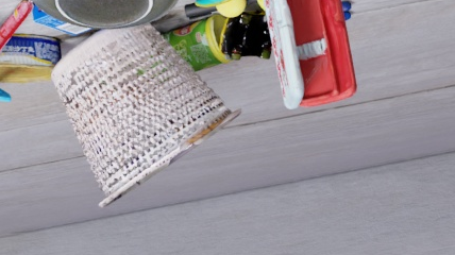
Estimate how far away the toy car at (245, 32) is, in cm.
136.2
